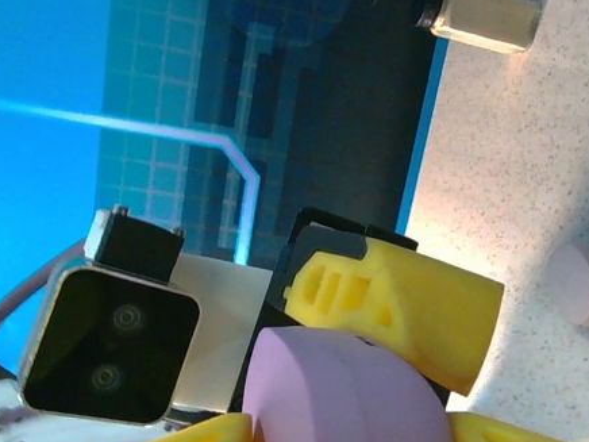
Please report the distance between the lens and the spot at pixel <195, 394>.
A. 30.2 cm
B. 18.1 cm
B
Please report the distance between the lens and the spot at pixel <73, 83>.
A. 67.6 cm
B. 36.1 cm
A
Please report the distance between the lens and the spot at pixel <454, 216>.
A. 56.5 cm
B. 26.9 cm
A
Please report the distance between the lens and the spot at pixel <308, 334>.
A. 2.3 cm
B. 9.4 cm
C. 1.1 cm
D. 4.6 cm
B
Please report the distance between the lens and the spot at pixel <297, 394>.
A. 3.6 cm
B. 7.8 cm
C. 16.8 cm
B
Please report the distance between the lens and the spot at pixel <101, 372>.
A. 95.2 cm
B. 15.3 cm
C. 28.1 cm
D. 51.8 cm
B
